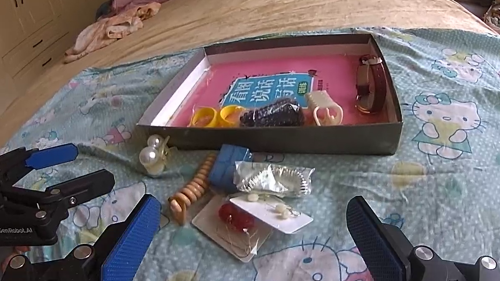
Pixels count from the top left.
Question: What is the Euclidean distance between the pearl clip seen at (154, 155) and the cream clip seen at (325, 108) in centimeters? Use a full sentence.
Answer: The distance separating the pearl clip seen at (154, 155) and the cream clip seen at (325, 108) is roughly 18.8 cm.

Question: How far would I have to move to get from the blue box seen at (230, 167) to the foil packet seen at (276, 182) in a straight line in centimeters? Use a full sentence.
Answer: The blue box seen at (230, 167) and the foil packet are 4.8 cm apart.

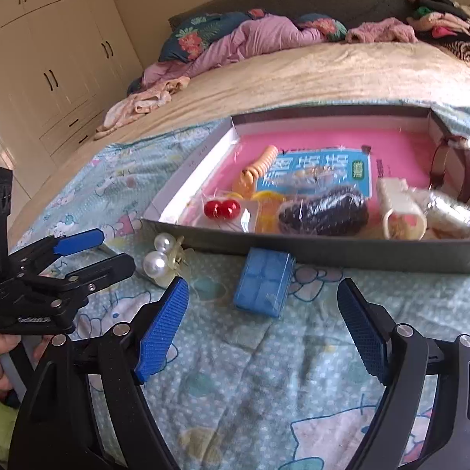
Question: What is the Euclidean distance between the pearl hair clip seen at (162, 258) and the cream clip seen at (400, 210) in centimeters? Use a full sentence.
Answer: The distance separating the pearl hair clip seen at (162, 258) and the cream clip seen at (400, 210) is roughly 17.9 cm.

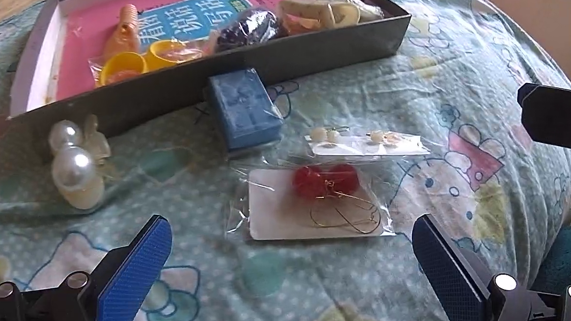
Question: What is the Euclidean distance between the earring packet seen at (319, 204) and the box seen at (338, 43) in centimeters? Use a full sentence.
Answer: The distance separating the earring packet and the box is roughly 11.5 cm.

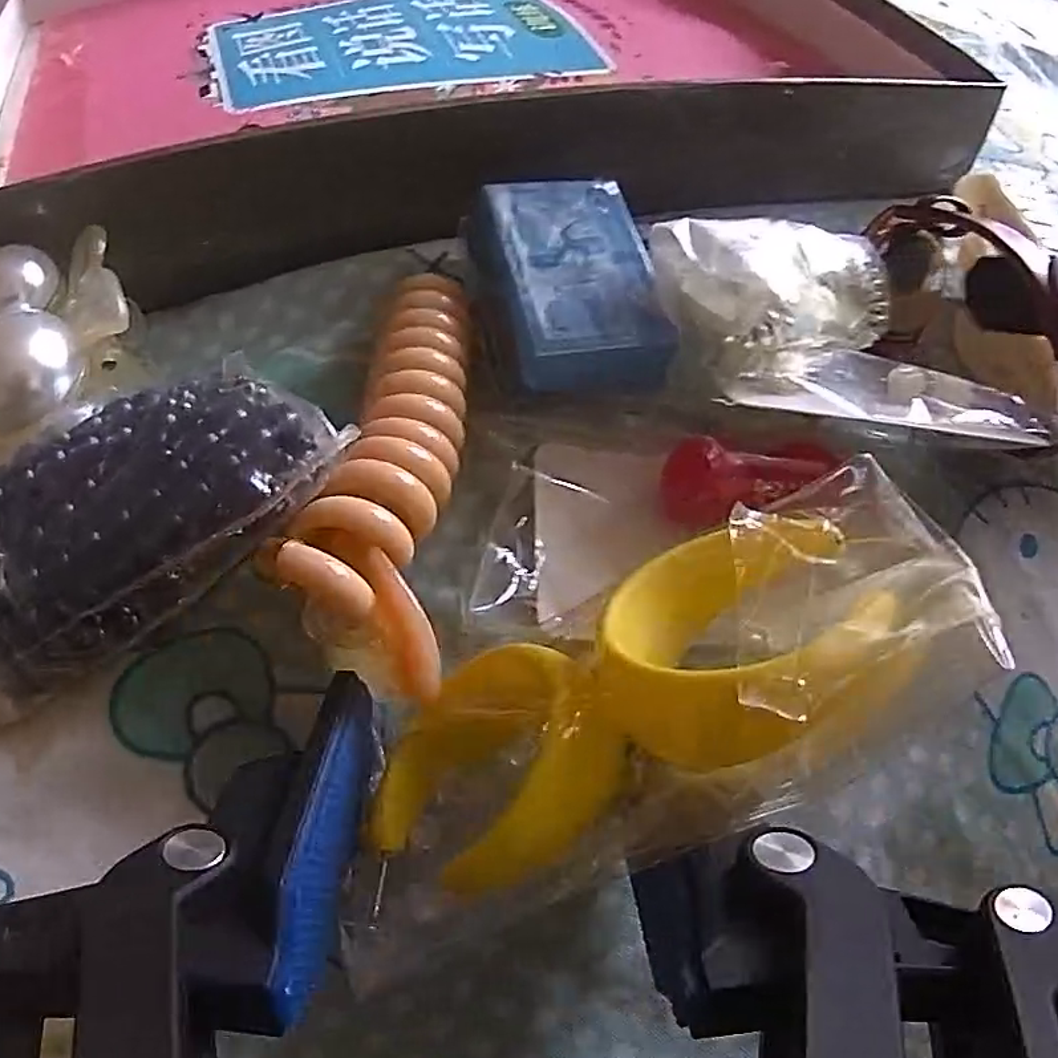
Question: What is the Euclidean distance between the shallow dark box seen at (433, 148) and the blue case seen at (572, 287) in centimeters? Use a full sentence.
Answer: The distance separating the shallow dark box and the blue case is roughly 4.2 cm.

